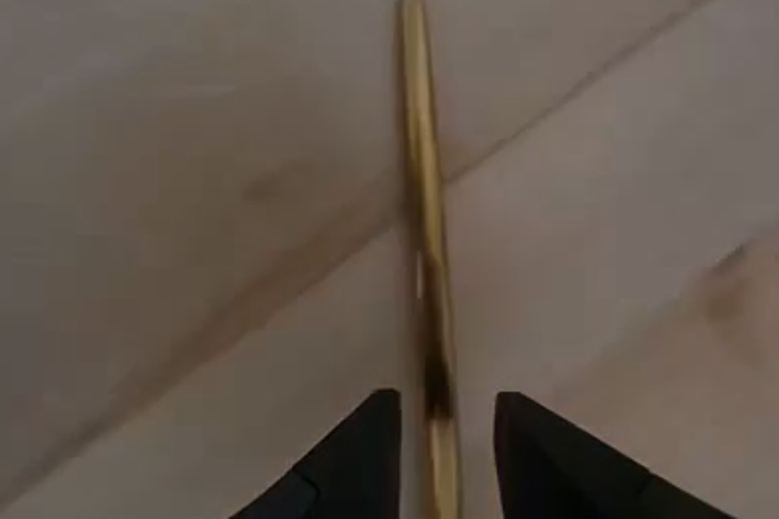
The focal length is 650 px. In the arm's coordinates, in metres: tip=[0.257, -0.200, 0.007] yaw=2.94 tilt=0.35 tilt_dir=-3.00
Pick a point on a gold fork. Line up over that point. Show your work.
Gold fork: pixel (424, 247)
Going straight down, the gripper lands at: (423, 392)
Gap right in the picture ≈ 0.000 m
Gap up in the picture ≈ 0.029 m
Picture right, in the arm's axes = (cos(yaw), sin(yaw)) = (cos(2.94), sin(2.94)) = (-0.980, 0.200)
Picture up, in the arm's axes = (-sin(yaw), cos(yaw)) = (-0.200, -0.980)
Move = gap right · picture right + gap up · picture up = 0.000 · (-0.980, 0.200) + 0.029 · (-0.200, -0.980) = (-0.006, -0.028) m
Goal = tip + move = (0.257, -0.200) + (-0.006, -0.028) = (0.251, -0.228) m
Distance to move = √((-0.006)² + (-0.028)²) = 0.029 m
Lined up already (within 0.02 m)? 0.029 ≥ 0.02, so no
